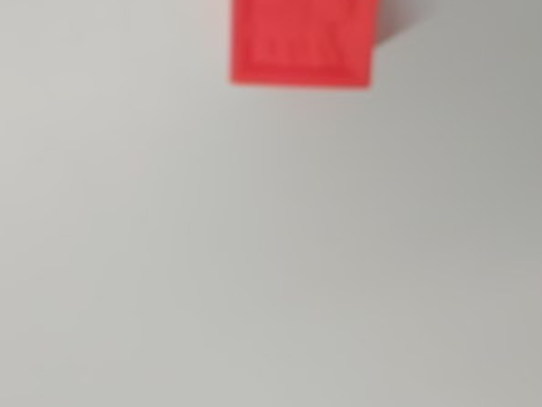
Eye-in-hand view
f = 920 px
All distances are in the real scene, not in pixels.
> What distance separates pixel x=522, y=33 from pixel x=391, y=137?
0.072 m.
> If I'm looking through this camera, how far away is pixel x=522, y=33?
0.386 m.
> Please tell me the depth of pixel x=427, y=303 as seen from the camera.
0.437 m.
